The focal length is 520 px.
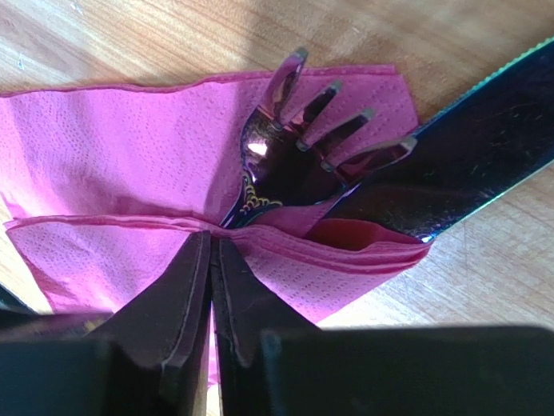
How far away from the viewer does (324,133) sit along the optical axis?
10.9cm

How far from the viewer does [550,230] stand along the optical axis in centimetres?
10.2

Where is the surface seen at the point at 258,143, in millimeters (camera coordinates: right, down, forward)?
(-5, -15, 120)

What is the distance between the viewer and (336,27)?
0.10 m

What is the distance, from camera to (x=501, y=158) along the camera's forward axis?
94 millimetres

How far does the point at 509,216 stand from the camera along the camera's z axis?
10.5cm

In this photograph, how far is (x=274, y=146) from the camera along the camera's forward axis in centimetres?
11.8

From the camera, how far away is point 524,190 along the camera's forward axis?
9.9cm

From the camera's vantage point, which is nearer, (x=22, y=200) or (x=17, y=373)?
(x=17, y=373)

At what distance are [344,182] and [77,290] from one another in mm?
146

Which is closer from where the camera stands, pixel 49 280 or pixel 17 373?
pixel 17 373

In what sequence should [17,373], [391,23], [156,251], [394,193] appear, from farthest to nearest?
[156,251], [394,193], [391,23], [17,373]

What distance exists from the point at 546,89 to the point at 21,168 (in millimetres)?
182

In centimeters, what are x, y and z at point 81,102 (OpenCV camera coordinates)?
(-5.9, -3.2, 14.8)

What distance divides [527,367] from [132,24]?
0.11m

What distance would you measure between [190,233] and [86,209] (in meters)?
0.05

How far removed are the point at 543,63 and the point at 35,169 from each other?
17.1 centimetres

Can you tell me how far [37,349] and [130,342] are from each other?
0.143 ft

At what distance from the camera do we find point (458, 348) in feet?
0.12

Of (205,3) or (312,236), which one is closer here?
(205,3)

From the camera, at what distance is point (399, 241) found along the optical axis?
119 mm

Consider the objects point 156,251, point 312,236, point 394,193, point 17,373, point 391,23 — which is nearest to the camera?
point 17,373

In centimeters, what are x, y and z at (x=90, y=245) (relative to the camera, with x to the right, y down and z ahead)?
(-7.0, 1.4, 18.7)
